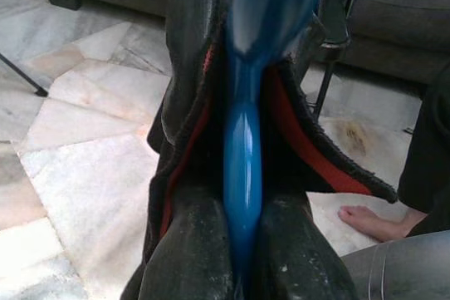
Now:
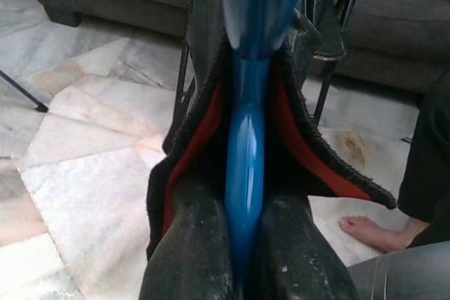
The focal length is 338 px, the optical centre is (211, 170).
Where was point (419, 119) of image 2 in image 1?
[422, 109]
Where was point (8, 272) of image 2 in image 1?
[8, 255]
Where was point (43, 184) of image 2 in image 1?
[43, 168]
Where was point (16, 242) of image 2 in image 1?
[15, 226]
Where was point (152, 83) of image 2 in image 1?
[153, 69]
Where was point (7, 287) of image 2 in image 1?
[7, 270]
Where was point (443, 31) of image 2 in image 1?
out of view
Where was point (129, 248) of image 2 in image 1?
[128, 233]
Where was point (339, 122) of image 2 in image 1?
[341, 112]
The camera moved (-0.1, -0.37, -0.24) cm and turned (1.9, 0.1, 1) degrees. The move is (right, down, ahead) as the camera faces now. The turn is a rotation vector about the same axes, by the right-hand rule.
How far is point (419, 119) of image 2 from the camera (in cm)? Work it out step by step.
Same point in image 1: (422, 109)
Lens distortion: small
Corrected for the turn = (422, 109) rotated by (-1.9, -0.1, -1) degrees = (419, 117)
Shift in y = 117 - 119 = -2 px, too small to triangulate
Estimated depth ≈ 72.2 cm
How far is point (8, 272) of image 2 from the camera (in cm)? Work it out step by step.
Same point in image 1: (8, 255)
Lens distortion: small
Corrected for the turn = (8, 255) rotated by (-1.9, -0.1, -1) degrees = (7, 271)
Shift in x = 7 - 8 = -1 px, too small to triangulate
Estimated depth ≈ 78.3 cm
